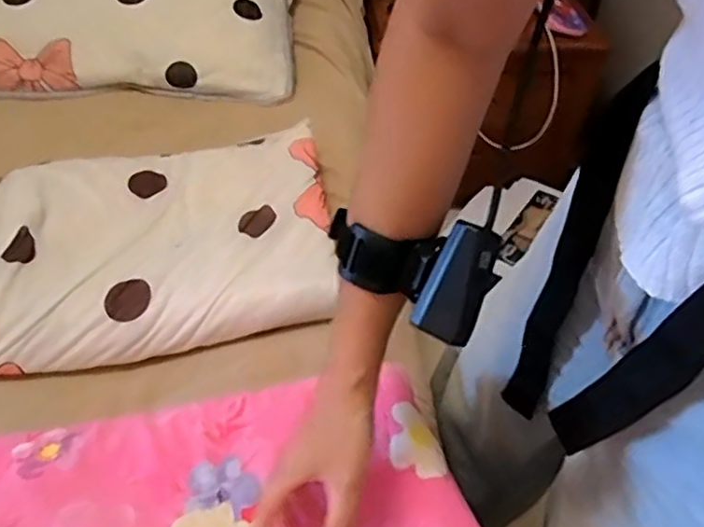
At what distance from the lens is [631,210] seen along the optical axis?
381 mm

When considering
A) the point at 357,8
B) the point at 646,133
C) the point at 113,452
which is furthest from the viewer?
the point at 357,8

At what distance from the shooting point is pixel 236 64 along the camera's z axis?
1088 millimetres

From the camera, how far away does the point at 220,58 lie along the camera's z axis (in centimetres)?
108.7

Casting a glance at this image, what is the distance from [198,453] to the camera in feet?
1.76

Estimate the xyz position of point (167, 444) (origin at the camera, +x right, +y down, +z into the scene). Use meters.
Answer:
(-0.154, 0.150, 0.546)

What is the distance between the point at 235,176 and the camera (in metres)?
0.85

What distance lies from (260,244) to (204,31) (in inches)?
21.29

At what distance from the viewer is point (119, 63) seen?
3.468 feet

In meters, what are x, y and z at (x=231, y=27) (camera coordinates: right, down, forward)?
(-0.215, -0.420, 1.111)

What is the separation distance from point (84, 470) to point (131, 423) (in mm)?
56

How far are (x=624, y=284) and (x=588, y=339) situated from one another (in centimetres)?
15.0

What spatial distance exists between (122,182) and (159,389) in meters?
0.30

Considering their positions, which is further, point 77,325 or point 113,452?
point 77,325

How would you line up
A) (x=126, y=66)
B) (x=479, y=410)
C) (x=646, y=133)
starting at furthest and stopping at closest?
(x=126, y=66)
(x=479, y=410)
(x=646, y=133)

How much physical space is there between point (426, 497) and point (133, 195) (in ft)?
1.70

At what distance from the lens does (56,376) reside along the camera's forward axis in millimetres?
681

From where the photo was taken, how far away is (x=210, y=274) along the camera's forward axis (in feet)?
2.37

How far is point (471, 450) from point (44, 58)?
3.022 feet

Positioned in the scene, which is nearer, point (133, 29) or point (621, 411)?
point (621, 411)

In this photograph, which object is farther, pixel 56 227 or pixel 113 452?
pixel 56 227

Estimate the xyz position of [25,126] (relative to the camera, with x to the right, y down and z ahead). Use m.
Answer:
(-0.576, -0.242, 1.094)

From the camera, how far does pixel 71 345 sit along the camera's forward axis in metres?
0.68
